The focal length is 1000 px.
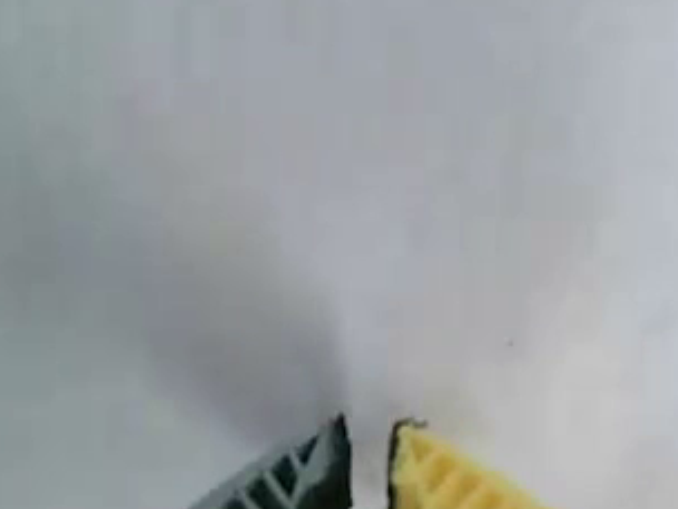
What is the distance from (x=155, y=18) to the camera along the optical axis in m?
0.130

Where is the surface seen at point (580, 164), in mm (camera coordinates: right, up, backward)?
(31, 11, -126)

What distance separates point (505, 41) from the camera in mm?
124

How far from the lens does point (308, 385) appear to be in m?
0.136

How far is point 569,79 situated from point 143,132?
0.055 meters

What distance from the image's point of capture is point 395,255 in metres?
0.131

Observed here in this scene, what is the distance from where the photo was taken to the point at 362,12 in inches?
4.95

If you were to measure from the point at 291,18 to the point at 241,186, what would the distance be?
22 millimetres

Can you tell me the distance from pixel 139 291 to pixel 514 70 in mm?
57

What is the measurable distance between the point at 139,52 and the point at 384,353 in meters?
0.050

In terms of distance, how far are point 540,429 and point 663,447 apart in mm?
17

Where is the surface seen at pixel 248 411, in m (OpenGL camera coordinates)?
(-0.012, -0.021, -0.138)

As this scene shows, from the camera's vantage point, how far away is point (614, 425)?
133 millimetres

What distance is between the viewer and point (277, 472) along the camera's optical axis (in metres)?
0.117

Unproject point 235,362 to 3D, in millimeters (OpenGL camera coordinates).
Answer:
(-14, -15, -137)

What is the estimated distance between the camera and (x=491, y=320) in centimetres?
13.1

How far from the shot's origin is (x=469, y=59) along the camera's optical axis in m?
0.125

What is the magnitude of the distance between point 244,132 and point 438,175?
2.5 centimetres
